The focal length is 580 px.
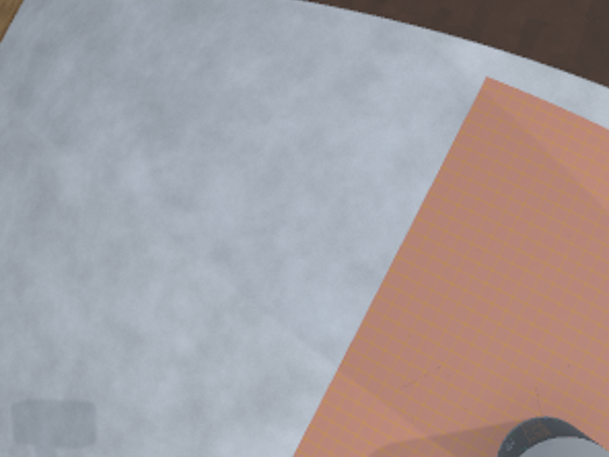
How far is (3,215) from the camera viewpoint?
1.804 ft

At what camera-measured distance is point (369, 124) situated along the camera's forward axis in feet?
1.450

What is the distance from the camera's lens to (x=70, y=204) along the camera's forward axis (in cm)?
52.0

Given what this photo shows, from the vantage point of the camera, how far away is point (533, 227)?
1.263 ft

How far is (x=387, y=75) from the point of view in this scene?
0.447m

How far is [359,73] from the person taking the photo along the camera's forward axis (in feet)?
1.494
